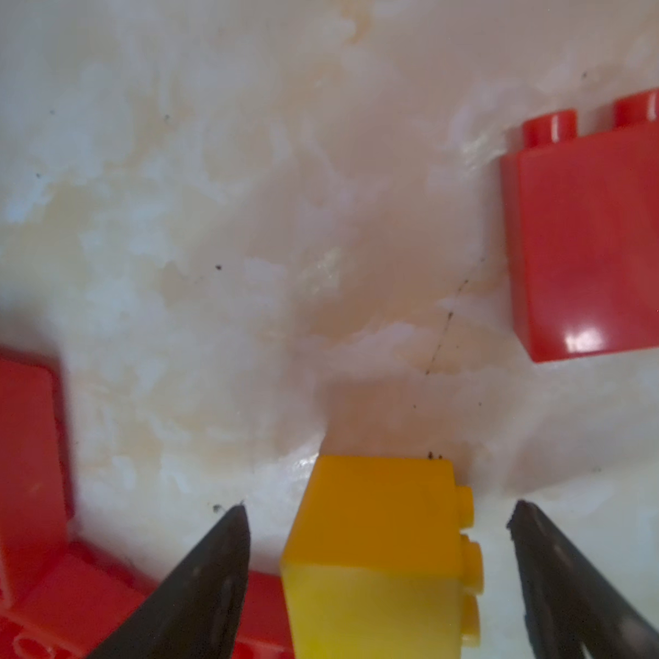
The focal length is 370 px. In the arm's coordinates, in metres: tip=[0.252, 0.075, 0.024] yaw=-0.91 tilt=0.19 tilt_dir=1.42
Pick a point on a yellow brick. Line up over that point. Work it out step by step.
Yellow brick: at (381, 566)
Where the gripper would land: (376, 525)
Offset right in the picture ≈ 0.003 m
Offset up in the picture ≈ 0.009 m (as if seen from straight overhead; perspective puts the point's pixel below the landing spot)
Picture right, in the arm's axes = (cos(yaw), sin(yaw)) = (cos(-0.91), sin(-0.91)) = (0.614, -0.790)
Picture up, in the arm's axes = (-sin(yaw), cos(yaw)) = (0.790, 0.614)
Move = offset right * picture right + offset up * picture up = 0.003 * (0.614, -0.790) + 0.009 * (0.790, 0.614) = (0.009, 0.003) m
Goal = tip + move = (0.252, 0.075) + (0.009, 0.003) = (0.261, 0.078) m
Length of the move = sqrt(0.009^2 + 0.003^2) = 0.009 m
Lined up before the move (within 0.02 m)? 0.009 < 0.02, so yes
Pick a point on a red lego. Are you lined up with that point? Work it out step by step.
Red lego: at (608, 197)
Where the gripper would land: (376, 525)
Offset right in the picture ≈ 0.042 m
Offset up in the picture ≈ 0.075 m
Picture right, in the arm's axes = (cos(yaw), sin(yaw)) = (cos(-0.91), sin(-0.91)) = (0.614, -0.790)
Picture up, in the arm's axes = (-sin(yaw), cos(yaw)) = (0.790, 0.614)
Move = offset right * picture right + offset up * picture up = 0.042 * (0.614, -0.790) + 0.075 * (0.790, 0.614) = (0.085, 0.013) m
Goal = tip + move = (0.252, 0.075) + (0.085, 0.013) = (0.337, 0.088) m
Length of the move = sqrt(0.085^2 + 0.013^2) = 0.086 m
Lined up (within 0.02 m)? 0.086 >= 0.02, so no
